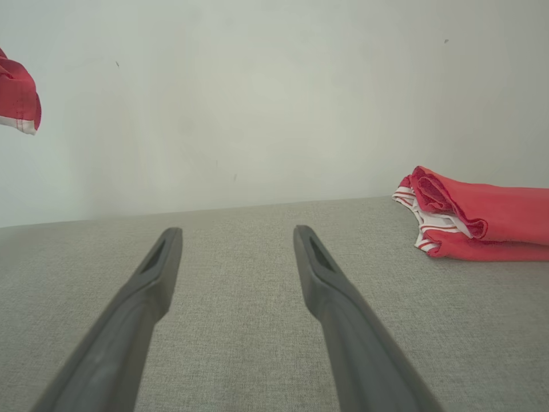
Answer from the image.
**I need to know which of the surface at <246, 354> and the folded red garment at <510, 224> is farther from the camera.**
The folded red garment at <510, 224>.

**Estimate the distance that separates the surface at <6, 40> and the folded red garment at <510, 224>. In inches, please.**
Roughly 33.4 inches.

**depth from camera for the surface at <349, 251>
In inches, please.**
Roughly 11.8 inches.

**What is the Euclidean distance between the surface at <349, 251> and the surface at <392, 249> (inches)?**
Roughly 1.7 inches.

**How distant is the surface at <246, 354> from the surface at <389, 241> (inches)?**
Roughly 7.8 inches.

